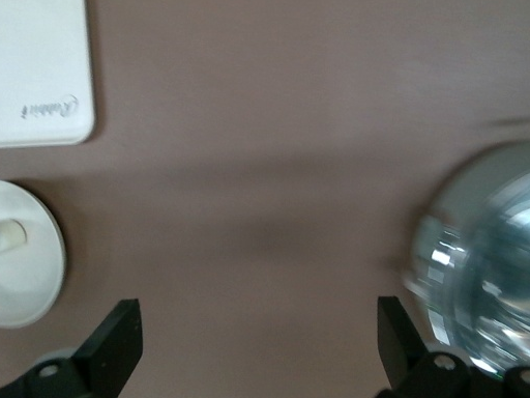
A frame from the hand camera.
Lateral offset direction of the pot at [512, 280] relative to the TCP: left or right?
Right!
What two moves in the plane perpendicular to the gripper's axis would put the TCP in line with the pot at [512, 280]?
Right 22.6 centimetres; down 7.9 centimetres.
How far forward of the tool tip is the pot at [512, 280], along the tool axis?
About 19.9 centimetres.
